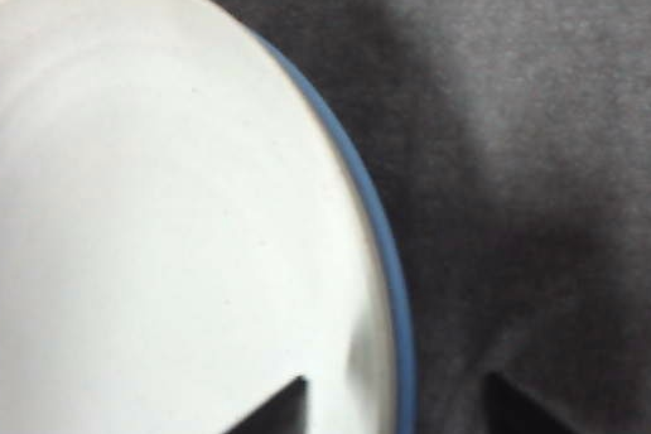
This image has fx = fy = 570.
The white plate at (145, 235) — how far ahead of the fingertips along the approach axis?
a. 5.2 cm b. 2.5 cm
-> a. 5.2 cm
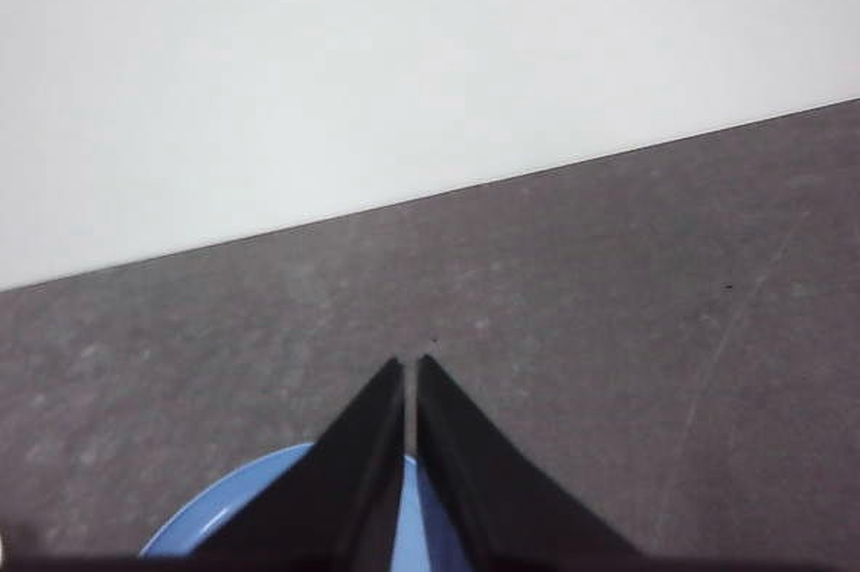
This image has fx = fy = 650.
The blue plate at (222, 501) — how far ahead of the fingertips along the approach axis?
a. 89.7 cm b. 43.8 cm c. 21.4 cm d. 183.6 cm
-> c. 21.4 cm
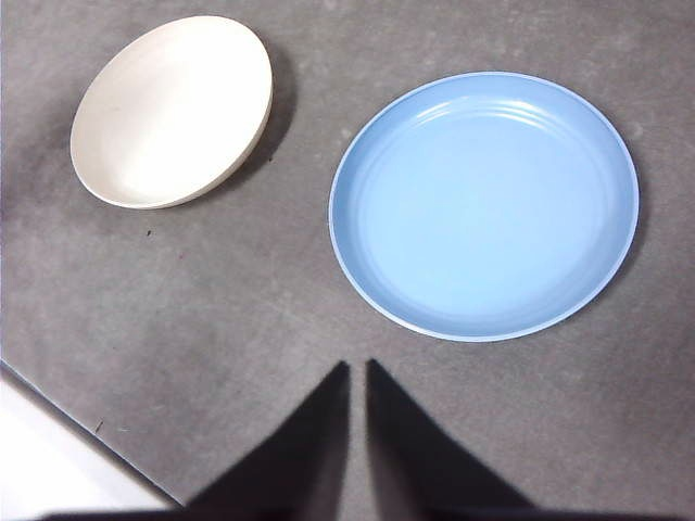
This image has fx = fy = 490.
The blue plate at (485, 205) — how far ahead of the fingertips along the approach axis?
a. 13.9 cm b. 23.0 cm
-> b. 23.0 cm
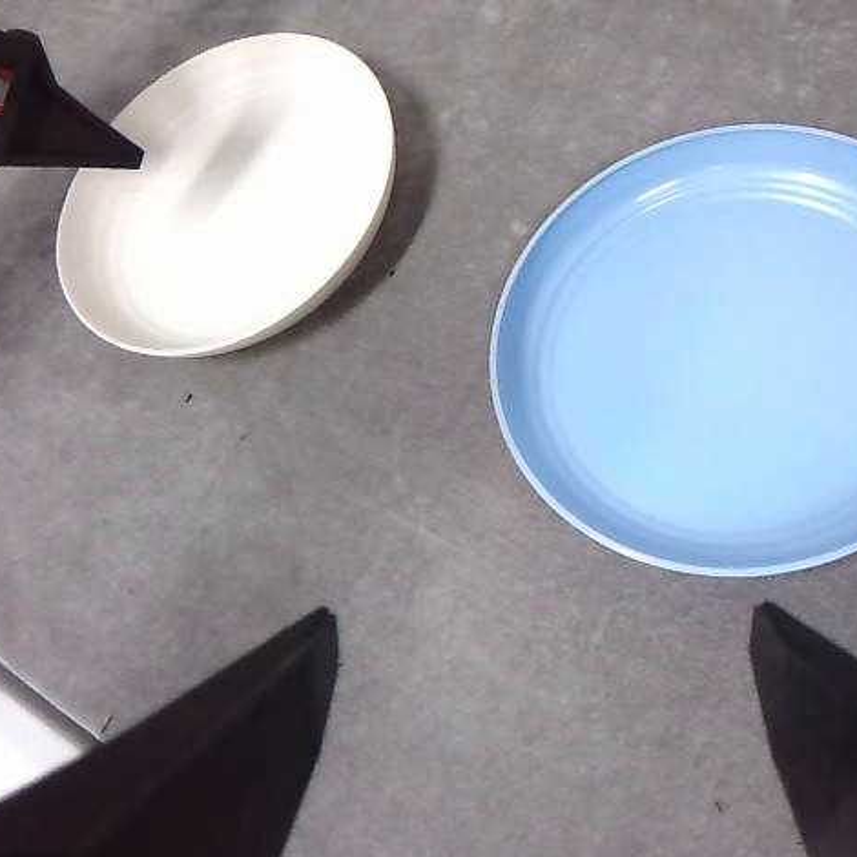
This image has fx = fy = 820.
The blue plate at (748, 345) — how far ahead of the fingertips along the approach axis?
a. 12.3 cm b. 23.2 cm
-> b. 23.2 cm
